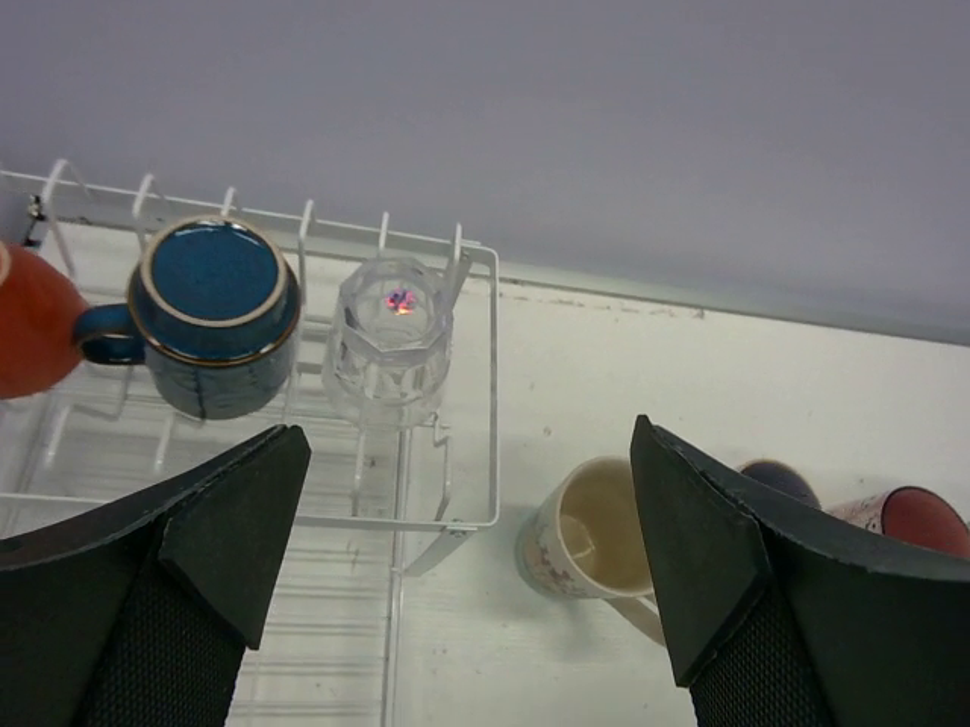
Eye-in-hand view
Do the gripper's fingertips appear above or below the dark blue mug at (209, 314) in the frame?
The gripper's fingertips appear below the dark blue mug at (209, 314) in the frame.
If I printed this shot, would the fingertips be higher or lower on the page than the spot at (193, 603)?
The fingertips are higher in the shot.
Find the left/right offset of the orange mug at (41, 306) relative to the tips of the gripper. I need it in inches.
Something like 7 inches to the left.
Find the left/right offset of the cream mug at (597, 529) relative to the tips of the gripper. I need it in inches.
Something like 3 inches to the right.
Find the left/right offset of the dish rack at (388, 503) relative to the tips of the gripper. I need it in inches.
Something like 3 inches to the left.
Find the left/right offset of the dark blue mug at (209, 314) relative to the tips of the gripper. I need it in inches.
Something like 4 inches to the left.
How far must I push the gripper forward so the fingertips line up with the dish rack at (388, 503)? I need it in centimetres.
About 17 centimetres along the axis.
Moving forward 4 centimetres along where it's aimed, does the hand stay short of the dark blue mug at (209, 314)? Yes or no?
Yes
